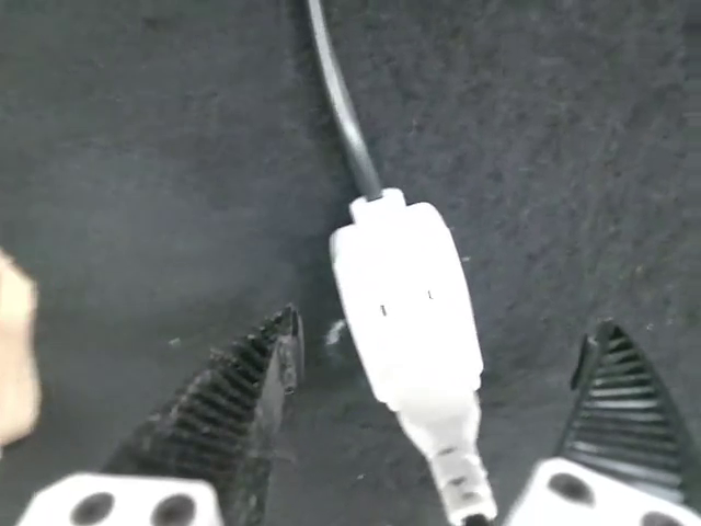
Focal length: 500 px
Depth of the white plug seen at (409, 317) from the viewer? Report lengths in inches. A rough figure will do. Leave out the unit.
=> 5
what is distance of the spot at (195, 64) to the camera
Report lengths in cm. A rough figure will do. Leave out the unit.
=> 11
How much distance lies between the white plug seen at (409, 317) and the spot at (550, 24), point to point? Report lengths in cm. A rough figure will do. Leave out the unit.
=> 8
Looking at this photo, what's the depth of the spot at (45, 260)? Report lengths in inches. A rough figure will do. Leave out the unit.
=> 5
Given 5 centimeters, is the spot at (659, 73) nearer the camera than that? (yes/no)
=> no
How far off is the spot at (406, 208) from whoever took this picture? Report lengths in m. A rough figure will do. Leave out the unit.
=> 0.12
